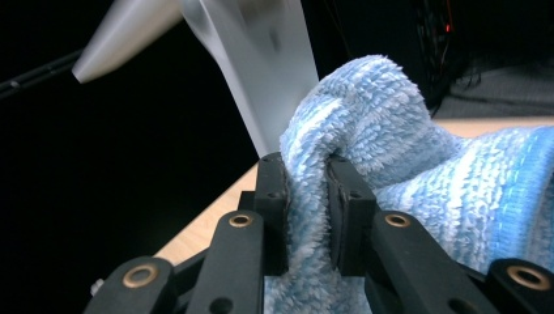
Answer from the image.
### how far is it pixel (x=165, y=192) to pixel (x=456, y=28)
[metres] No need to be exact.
2.0 meters

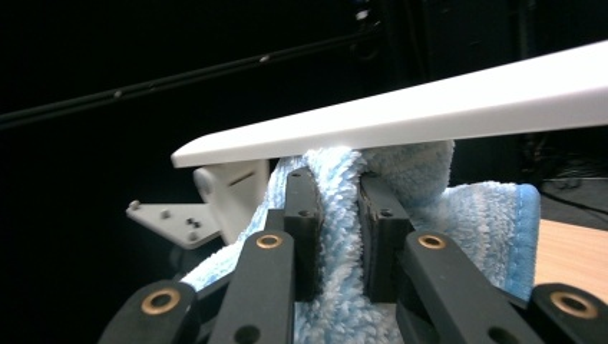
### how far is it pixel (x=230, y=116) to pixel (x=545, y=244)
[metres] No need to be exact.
1.0 meters

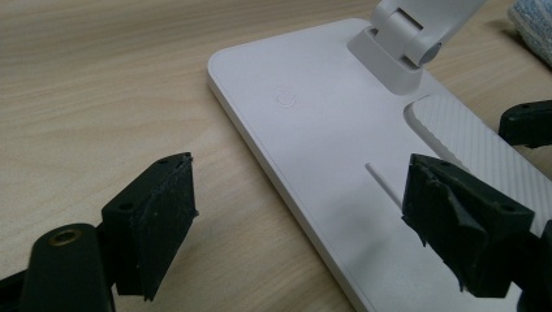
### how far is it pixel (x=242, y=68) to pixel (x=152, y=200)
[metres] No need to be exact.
0.1 meters

